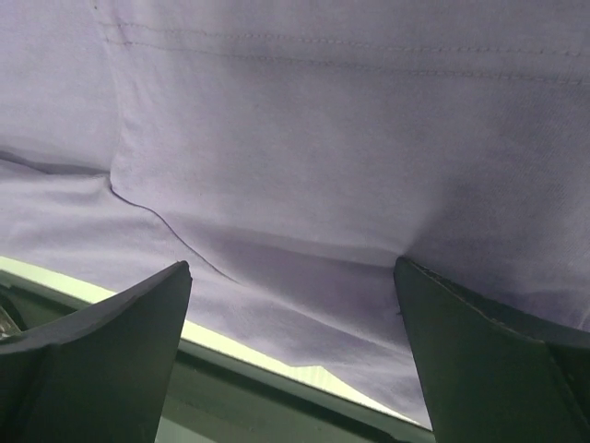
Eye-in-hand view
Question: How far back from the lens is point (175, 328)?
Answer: The camera is 130 millimeters from point (175, 328).

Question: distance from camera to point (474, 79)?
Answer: Somewhere near 103 millimeters.

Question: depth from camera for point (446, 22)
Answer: It's about 98 millimeters away.

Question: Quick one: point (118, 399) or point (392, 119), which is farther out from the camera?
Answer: The more distant is point (392, 119).

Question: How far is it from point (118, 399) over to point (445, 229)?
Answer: Best guess: 114 millimeters.

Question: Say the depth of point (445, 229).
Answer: Estimated at 129 millimeters.

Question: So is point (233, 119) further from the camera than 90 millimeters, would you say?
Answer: Yes.

